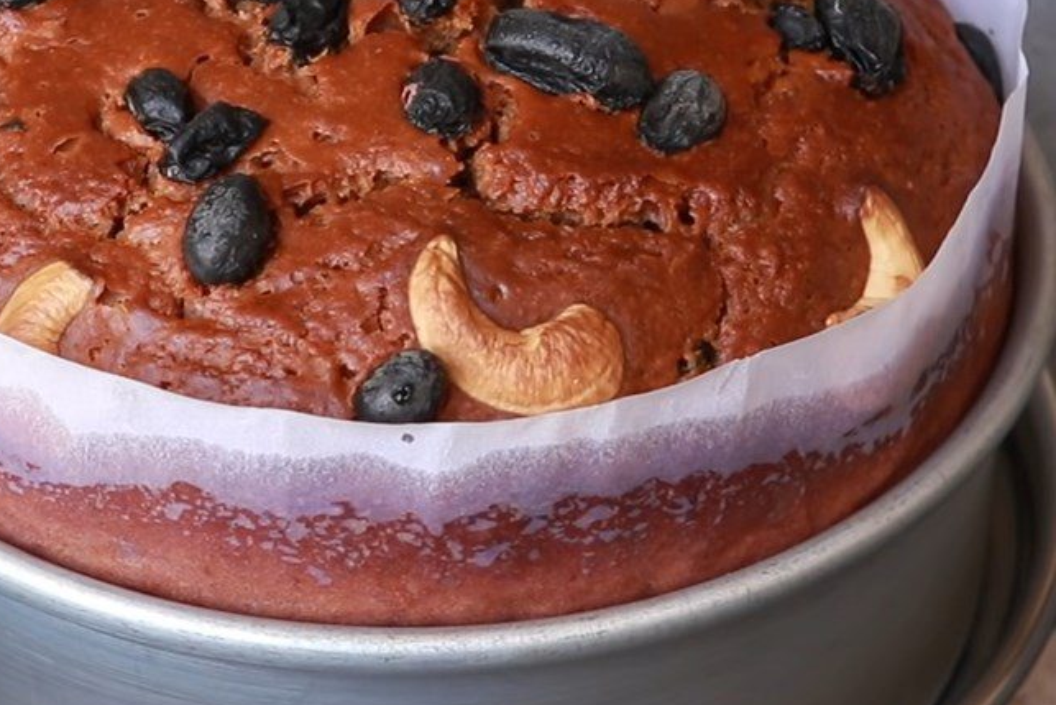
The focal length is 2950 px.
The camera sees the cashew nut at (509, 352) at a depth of 0.40m.
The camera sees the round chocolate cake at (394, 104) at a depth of 0.43m.
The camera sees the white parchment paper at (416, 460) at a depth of 0.40m.
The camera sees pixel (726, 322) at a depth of 0.42m.
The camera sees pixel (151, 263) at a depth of 0.42m.
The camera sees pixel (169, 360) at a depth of 0.41m.
